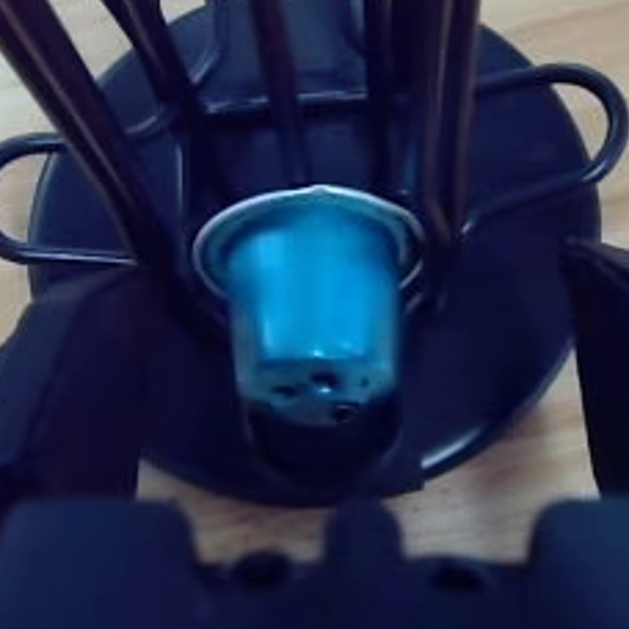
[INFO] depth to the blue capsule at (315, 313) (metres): 0.117
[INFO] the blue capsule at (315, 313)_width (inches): 1.1
